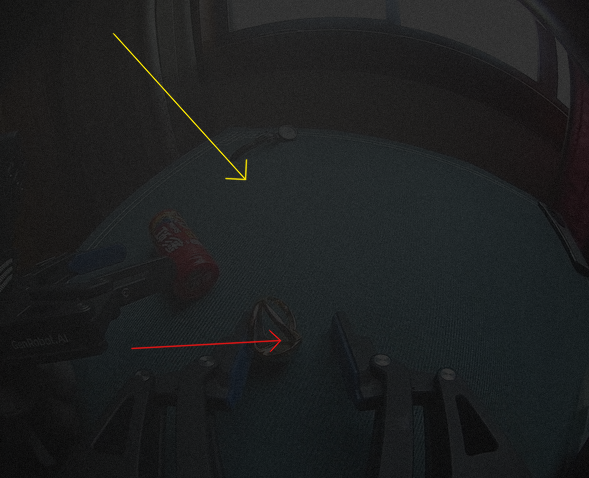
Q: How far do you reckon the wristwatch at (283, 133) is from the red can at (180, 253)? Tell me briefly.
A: My estimate is 11.0 inches.
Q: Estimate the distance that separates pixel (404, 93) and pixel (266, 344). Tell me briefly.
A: Around 21.7 inches, point to point.
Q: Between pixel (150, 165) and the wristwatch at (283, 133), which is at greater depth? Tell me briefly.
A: Pixel (150, 165).
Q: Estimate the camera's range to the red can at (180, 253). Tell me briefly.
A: Maybe 5.3 inches.
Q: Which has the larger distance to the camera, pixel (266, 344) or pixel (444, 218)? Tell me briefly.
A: My answer is pixel (444, 218).
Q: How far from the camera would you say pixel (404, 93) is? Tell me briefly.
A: Estimated at 14.4 inches.
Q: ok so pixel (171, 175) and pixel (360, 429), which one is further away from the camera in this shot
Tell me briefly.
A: It's pixel (171, 175).
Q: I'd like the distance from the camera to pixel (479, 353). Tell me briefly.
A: The depth is 4.0 inches.
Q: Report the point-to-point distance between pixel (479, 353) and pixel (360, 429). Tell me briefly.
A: About 3.6 inches, straight-line.
